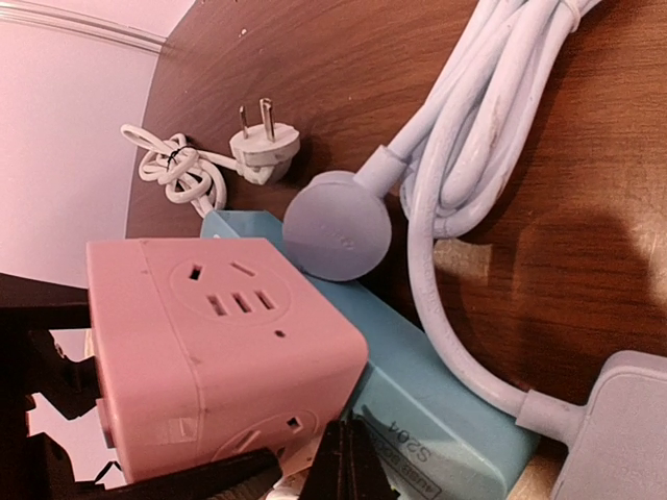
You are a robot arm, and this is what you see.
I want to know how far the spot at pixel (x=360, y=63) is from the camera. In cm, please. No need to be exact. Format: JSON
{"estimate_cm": 15}
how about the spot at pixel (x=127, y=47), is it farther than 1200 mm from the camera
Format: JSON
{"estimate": false}
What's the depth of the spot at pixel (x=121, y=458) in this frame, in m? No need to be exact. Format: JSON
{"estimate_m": 0.05}
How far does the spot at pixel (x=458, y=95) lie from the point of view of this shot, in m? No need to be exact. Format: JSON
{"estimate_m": 0.09}
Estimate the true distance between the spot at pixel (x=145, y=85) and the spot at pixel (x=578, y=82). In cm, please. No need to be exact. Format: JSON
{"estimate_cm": 68}
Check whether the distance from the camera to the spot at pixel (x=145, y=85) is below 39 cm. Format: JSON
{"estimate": false}
